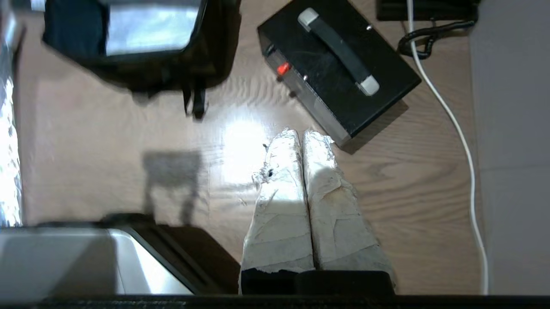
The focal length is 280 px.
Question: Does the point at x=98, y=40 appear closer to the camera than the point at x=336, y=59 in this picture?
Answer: No

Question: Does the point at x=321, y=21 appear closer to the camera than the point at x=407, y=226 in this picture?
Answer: Yes

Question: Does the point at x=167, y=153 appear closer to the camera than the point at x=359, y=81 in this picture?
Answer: No

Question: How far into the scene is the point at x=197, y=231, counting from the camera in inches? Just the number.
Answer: 25.1

